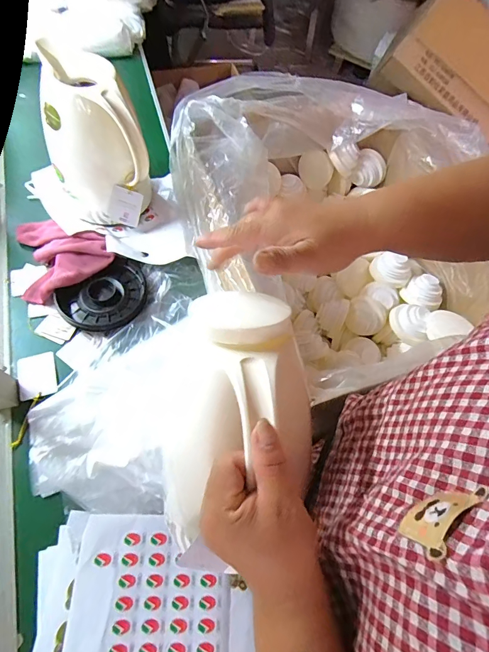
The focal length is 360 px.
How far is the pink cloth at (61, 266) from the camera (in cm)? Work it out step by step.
Edges: (16, 240), (105, 240)
Real size: about 15.2 cm
Apparent size = 105 - 16 = 89 px
Depth = focal length * real size / apparent size = 360 * 15.2 / 89 = 61.5 cm
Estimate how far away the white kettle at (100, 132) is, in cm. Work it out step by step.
Edges: (65, 43), (110, 225)
Real size: about 30.4 cm
Apparent size = sqrt((110 - 65)^2 + (225 - 43)^2) = 187 px
Depth = focal length * real size / apparent size = 360 * 30.4 / 187 = 58.5 cm
